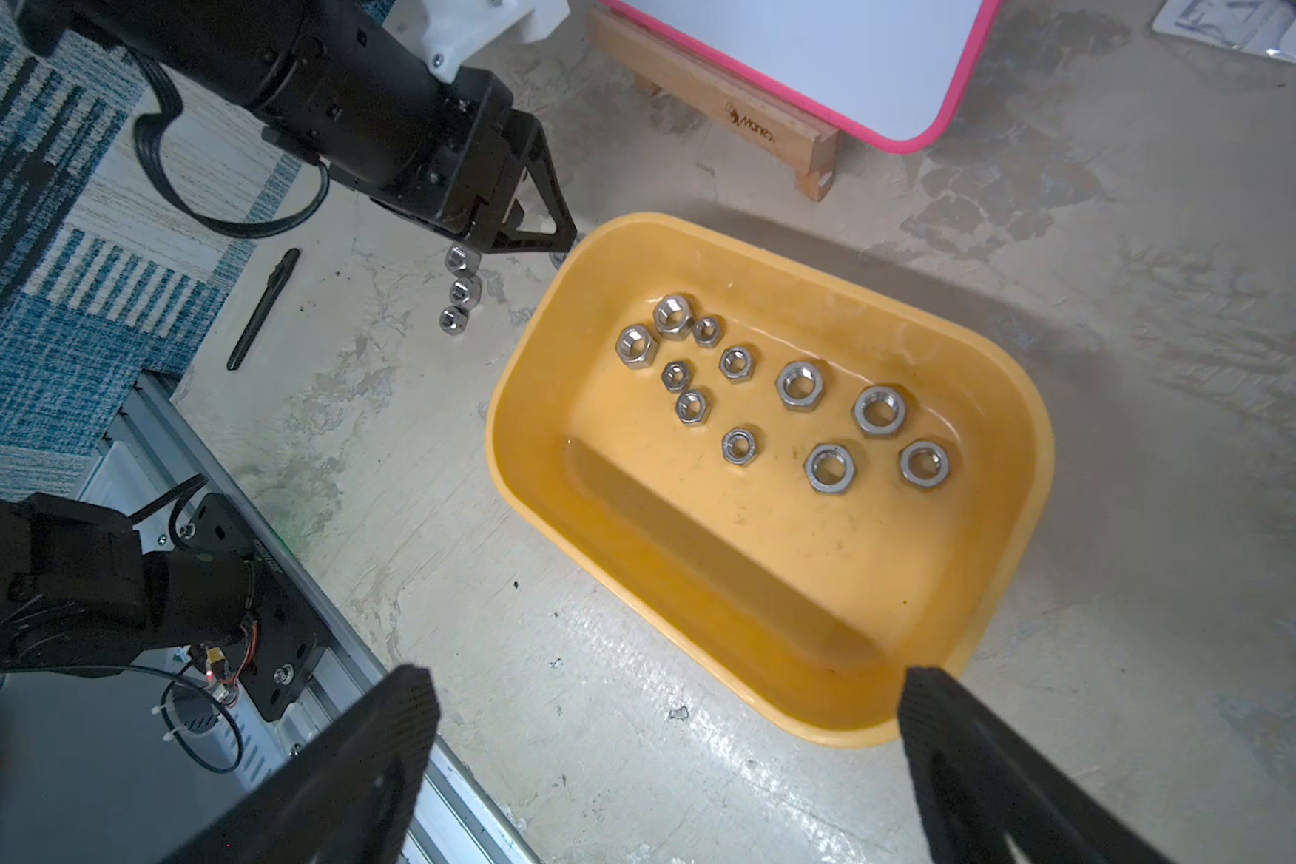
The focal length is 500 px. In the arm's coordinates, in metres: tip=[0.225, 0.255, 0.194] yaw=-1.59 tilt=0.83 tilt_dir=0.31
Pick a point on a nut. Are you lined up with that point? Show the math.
Nut: at (638, 344)
Where the gripper would land if lowered straight down: (788, 631)
Error right in the image ≈ -0.085 m
Error up in the image ≈ 0.161 m
Image right, in the arm's axes = (cos(yaw), sin(yaw)) = (cos(-1.59), sin(-1.59)) = (-0.019, -1.000)
Image up, in the arm's axes = (-sin(yaw), cos(yaw)) = (1.000, -0.019)
Move = error right × image right + error up × image up = -0.085 × (-0.019, -1.000) + 0.161 × (1.000, -0.019) = (0.163, 0.082) m
Target = tip + move = (0.225, 0.255) + (0.163, 0.082) = (0.388, 0.337) m
Length of the move = √(0.163² + 0.082²) = 0.182 m
Lined up (within 0.02 m)? 0.182 ≥ 0.02, so no
